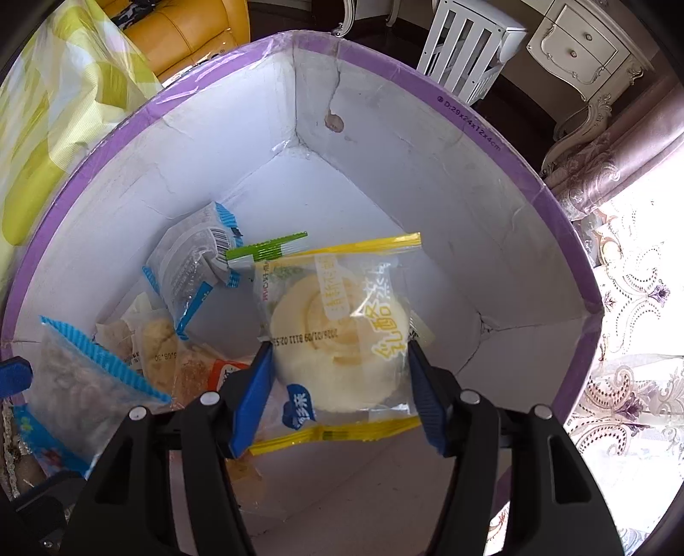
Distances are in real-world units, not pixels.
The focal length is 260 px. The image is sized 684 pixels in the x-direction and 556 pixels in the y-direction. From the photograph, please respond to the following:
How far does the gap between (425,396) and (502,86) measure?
5.132 ft

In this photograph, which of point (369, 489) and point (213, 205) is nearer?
point (369, 489)

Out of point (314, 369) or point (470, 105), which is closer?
point (314, 369)

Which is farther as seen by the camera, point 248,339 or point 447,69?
point 447,69

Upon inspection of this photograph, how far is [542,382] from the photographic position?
99 mm

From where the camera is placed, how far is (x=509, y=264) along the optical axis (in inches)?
5.34

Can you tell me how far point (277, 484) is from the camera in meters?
0.150

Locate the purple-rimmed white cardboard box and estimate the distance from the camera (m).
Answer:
(427, 180), 0.149 m

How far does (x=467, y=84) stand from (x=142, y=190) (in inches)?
37.86

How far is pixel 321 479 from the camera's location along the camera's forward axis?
157 mm

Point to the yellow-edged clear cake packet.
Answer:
(342, 337)

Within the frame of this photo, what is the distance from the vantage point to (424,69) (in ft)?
2.227

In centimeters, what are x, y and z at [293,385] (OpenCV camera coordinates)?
(-1.9, 4.1, 9.7)

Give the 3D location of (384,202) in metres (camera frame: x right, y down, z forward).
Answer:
(0.034, -0.061, 0.197)

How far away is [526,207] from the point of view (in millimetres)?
104

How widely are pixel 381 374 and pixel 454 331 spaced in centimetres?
11.4

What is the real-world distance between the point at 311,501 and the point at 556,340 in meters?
0.203

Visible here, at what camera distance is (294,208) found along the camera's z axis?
201 millimetres

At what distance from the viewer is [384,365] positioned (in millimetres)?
102
